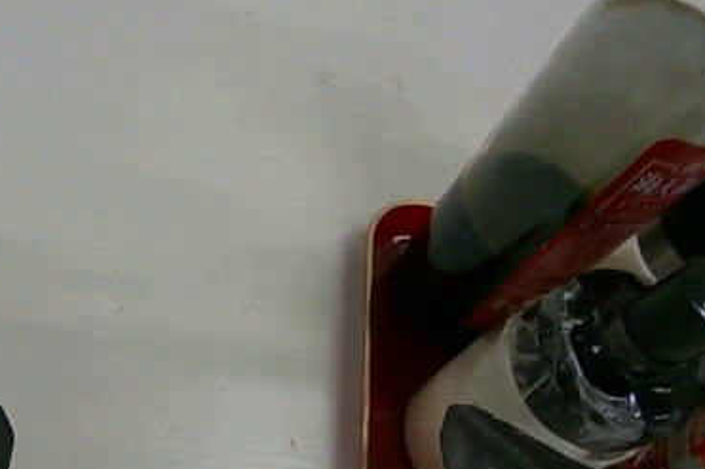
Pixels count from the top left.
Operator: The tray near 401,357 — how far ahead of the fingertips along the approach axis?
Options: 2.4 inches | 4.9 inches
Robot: 4.9 inches
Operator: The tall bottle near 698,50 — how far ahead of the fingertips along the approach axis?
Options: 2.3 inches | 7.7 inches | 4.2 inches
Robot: 4.2 inches
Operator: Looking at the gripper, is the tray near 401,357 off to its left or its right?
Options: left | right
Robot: right
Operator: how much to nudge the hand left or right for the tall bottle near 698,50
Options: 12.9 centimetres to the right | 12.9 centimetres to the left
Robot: 12.9 centimetres to the right
